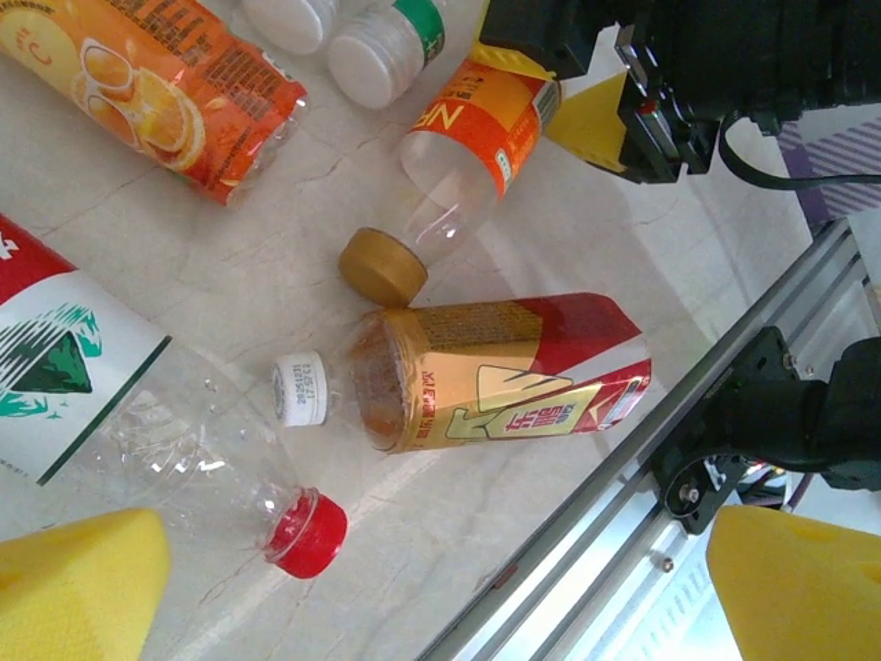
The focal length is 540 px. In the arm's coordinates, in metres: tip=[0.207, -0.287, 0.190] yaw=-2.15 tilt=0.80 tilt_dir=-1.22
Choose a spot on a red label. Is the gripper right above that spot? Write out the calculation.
Red label: pixel (29, 262)
Where the gripper would land: (254, 475)
Offset right in the picture ≈ -0.073 m
Offset up in the picture ≈ 0.067 m
Picture right, in the arm's axes = (cos(yaw), sin(yaw)) = (cos(-2.15), sin(-2.15)) = (-0.547, -0.837)
Picture up, in the arm's axes = (-sin(yaw), cos(yaw)) = (0.837, -0.547)
Move = offset right × picture right + offset up × picture up = -0.073 × (-0.547, -0.837) + 0.067 × (0.837, -0.547) = (0.096, 0.024) m
Goal = tip + move = (0.207, -0.287) + (0.096, 0.024) = (0.303, -0.263) m
Distance to move = √(0.096² + 0.024²) = 0.099 m
Lined up (within 0.02 m)? 0.099 ≥ 0.02, so no
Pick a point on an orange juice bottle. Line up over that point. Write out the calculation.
Orange juice bottle: pixel (555, 365)
Where the gripper would land: (254, 475)
Offset right in the picture ≈ 0.124 m
Offset up in the picture ≈ 0.044 m
Picture right, in the arm's axes = (cos(yaw), sin(yaw)) = (cos(-2.15), sin(-2.15)) = (-0.547, -0.837)
Picture up, in the arm's axes = (-sin(yaw), cos(yaw)) = (0.837, -0.547)
Move = offset right × picture right + offset up × picture up = 0.124 × (-0.547, -0.837) + 0.044 × (0.837, -0.547) = (-0.031, -0.128) m
Goal = tip + move = (0.207, -0.287) + (-0.031, -0.128) = (0.176, -0.415) m
Distance to move = √((-0.031)² + (-0.128)²) = 0.132 m
Lined up to begin with (within 0.02 m)? 0.132 ≥ 0.02, so no
